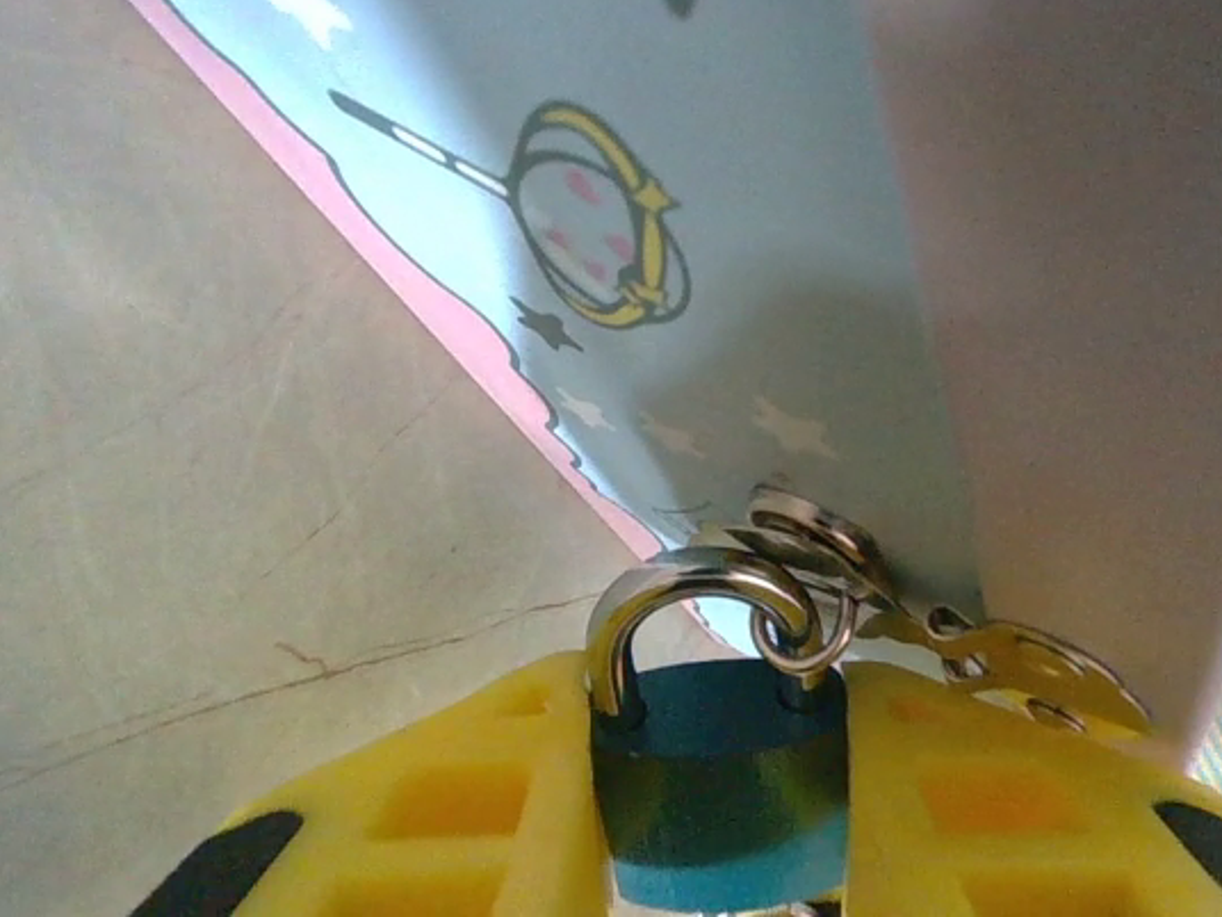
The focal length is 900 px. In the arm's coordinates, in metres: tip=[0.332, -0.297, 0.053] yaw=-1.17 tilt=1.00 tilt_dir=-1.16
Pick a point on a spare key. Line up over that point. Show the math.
Spare key: at (1013, 648)
Where the gripper would land: (495, 601)
Offset right in the picture: about 0.003 m
Offset up in the picture: about 0.018 m (measured in the arm's xy plane; from this camera angle, the point appears below the landing spot)
Picture right, in the arm's axes = (cos(yaw), sin(yaw)) = (cos(-1.17), sin(-1.17)) = (0.390, -0.921)
Picture up, in the arm's axes = (-sin(yaw), cos(yaw)) = (0.921, 0.390)
Move = offset right * picture right + offset up * picture up = 0.003 * (0.390, -0.921) + 0.018 * (0.921, 0.390) = (0.018, 0.004) m
New position = tip + move = (0.332, -0.297) + (0.018, 0.004) = (0.350, -0.293) m
Distance to move = sqrt(0.018^2 + 0.004^2) = 0.018 m
Lined up already (within 0.02 m)? 0.018 < 0.02, so yes
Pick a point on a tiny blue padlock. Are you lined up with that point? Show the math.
Tiny blue padlock: at (717, 792)
Where the gripper would land: (495, 601)
Offset right in the picture: about -0.014 m (measured in the arm's xy plane; from this camera angle, the point appears right of the landing spot)
Offset up in the picture: about 0.007 m (measured in the arm's xy plane; from this camera angle, the point appears below the landing spot)
Picture right, in the arm's axes = (cos(yaw), sin(yaw)) = (cos(-1.17), sin(-1.17)) = (0.390, -0.921)
Picture up, in the arm's axes = (-sin(yaw), cos(yaw)) = (0.921, 0.390)
Move = offset right * picture right + offset up * picture up = -0.014 * (0.390, -0.921) + 0.007 * (0.921, 0.390) = (0.001, 0.016) m
New position = tip + move = (0.332, -0.297) + (0.001, 0.016) = (0.333, -0.281) m
Distance to move = sqrt(0.001^2 + 0.016^2) = 0.016 m
Lined up (within 0.02 m)? 0.016 < 0.02, so yes
